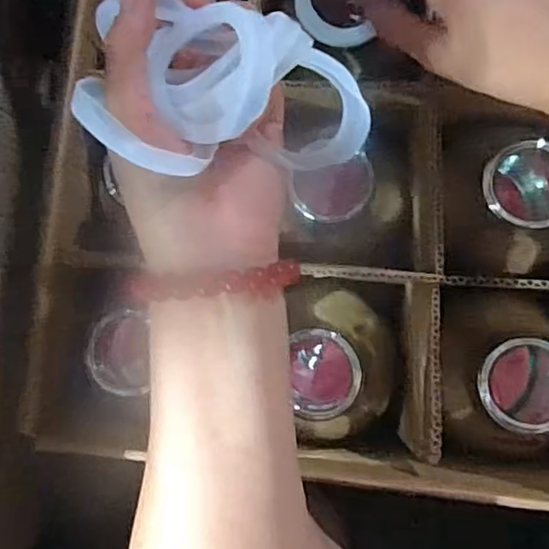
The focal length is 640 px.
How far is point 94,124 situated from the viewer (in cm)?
22.4

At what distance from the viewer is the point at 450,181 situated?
0.435 m

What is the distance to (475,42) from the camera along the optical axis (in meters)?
0.309

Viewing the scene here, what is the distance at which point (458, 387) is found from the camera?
0.426 m

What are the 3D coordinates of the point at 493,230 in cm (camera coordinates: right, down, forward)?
(14.0, -3.2, 43.4)

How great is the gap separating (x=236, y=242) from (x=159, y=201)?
35 millimetres

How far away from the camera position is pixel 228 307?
0.259m

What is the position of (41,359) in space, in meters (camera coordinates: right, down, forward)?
(-0.145, 0.050, 0.385)

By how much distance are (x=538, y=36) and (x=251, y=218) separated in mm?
166

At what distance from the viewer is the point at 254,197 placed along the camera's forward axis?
26.9 cm

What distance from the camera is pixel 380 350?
0.435 meters

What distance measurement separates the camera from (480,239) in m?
0.440

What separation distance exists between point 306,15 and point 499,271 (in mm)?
208

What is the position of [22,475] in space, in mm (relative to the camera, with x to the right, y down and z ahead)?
(-273, 212, 679)

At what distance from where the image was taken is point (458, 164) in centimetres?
43.1
